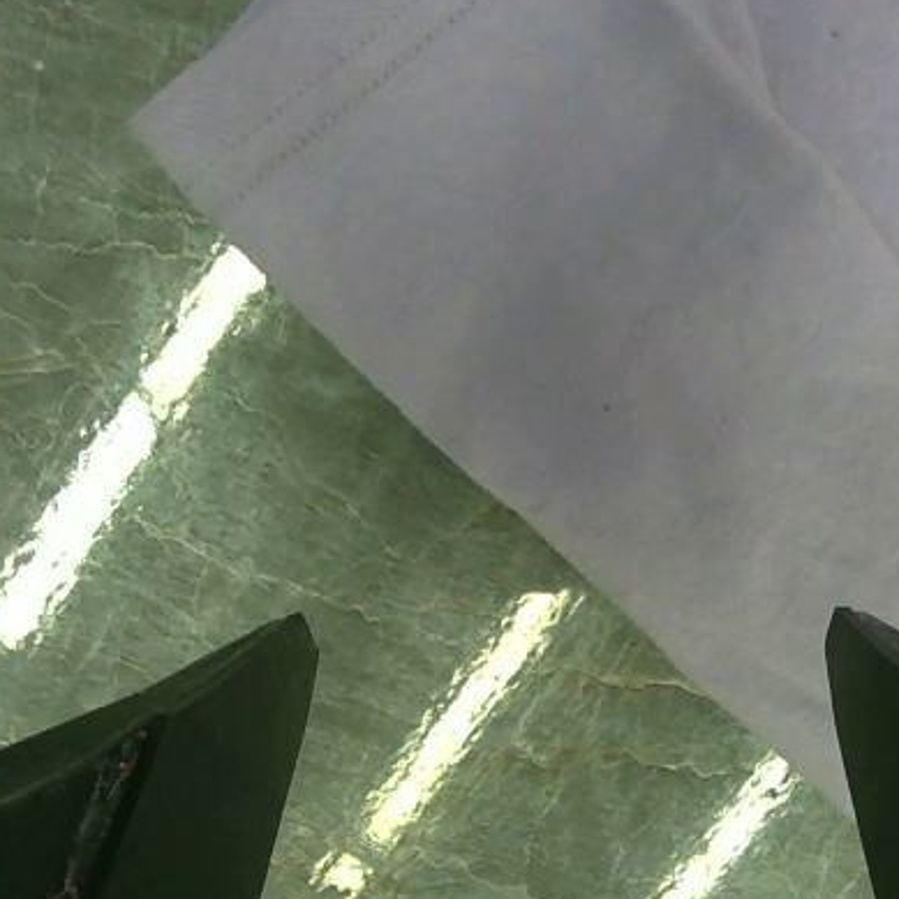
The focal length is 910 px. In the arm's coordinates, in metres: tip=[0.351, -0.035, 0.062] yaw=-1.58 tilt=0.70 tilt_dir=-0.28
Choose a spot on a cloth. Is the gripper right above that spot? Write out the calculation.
Cloth: pixel (819, 290)
Spot straight below the gripper: (517, 561)
Gap right in the picture ≈ 0.066 m
Gap up in the picture ≈ 0.059 m
Picture right, in the arm's axes = (cos(yaw), sin(yaw)) = (cos(-1.58), sin(-1.58)) = (-0.009, -1.000)
Picture up, in the arm's axes = (-sin(yaw), cos(yaw)) = (1.000, -0.009)
Move = gap right × picture right + gap up × picture up = 0.066 × (-0.009, -1.000) + 0.059 × (1.000, -0.009) = (0.058, -0.067) m
Goal = tip + move = (0.351, -0.035) + (0.058, -0.067) = (0.409, -0.102) m
Length of the move = √(0.058² + (-0.067)²) = 0.089 m
Lined up (within 0.02 m)? 0.089 ≥ 0.02, so no
